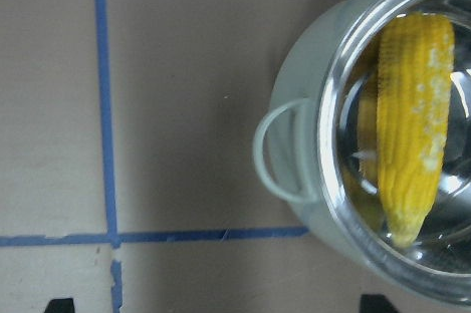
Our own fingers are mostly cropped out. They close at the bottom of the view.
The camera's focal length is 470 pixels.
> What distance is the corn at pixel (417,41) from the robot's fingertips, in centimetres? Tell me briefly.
Around 27.7 centimeters, I'd say.
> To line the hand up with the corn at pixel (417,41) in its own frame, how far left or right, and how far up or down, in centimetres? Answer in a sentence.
Go 16.2 centimeters to the right and 10.9 centimeters up.
